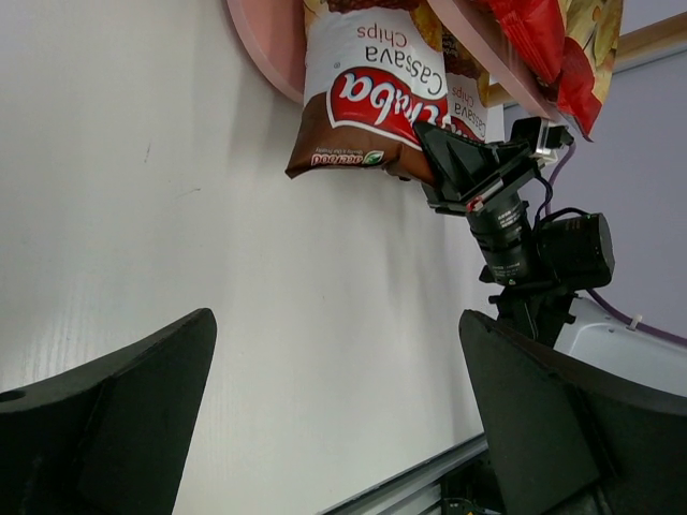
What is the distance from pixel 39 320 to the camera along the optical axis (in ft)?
0.835

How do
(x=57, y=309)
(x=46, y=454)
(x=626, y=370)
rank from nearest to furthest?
(x=46, y=454) → (x=57, y=309) → (x=626, y=370)

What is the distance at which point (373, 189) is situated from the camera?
530mm

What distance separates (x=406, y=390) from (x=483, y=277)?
178 millimetres

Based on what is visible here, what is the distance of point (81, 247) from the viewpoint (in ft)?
0.901

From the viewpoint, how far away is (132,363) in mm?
90

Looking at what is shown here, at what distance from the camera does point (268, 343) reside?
386 mm

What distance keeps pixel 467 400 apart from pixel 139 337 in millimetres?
546

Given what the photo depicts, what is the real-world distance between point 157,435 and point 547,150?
450 millimetres

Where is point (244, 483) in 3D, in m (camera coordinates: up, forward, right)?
(-0.190, 0.355, -0.086)

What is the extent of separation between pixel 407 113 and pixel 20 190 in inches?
11.16

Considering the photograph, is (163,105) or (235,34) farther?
(235,34)

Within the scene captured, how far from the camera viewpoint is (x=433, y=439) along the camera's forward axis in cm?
59.3

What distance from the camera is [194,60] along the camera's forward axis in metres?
0.350

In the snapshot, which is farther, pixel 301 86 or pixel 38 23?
pixel 301 86

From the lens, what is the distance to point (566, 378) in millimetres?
83

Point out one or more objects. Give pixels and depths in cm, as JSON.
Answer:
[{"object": "pink shelf", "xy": [266, 48], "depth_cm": 37.7}]

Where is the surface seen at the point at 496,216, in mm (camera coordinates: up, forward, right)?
(44, 409, 148)
